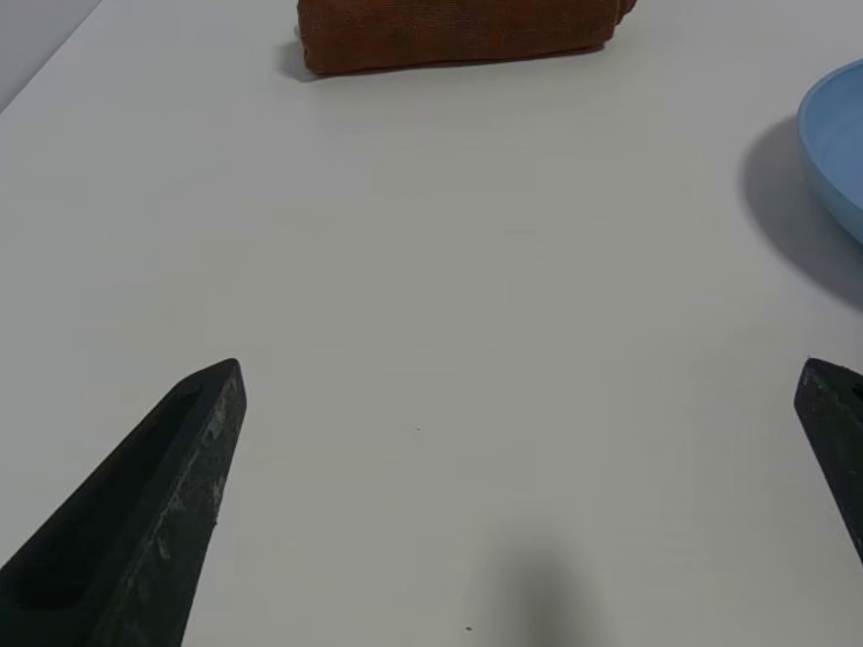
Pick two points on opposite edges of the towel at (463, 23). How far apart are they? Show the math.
Physical size ≈ 16.8 cm
Opposite edges: (298, 23), (617, 23)
Size in the image = 617 − 298 = 319 px
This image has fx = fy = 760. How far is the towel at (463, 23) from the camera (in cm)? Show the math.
Depth = focal length × physical size ÷ size in the image = 760 × 16.8 ÷ 319 = 40.0 cm
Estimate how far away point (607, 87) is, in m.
0.389
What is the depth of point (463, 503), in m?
0.210
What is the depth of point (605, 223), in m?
0.302
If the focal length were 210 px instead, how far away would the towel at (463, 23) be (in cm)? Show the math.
Depth = focal length × physical size ÷ size in the image = 210 × 16.8 ÷ 319 = 11.1 cm
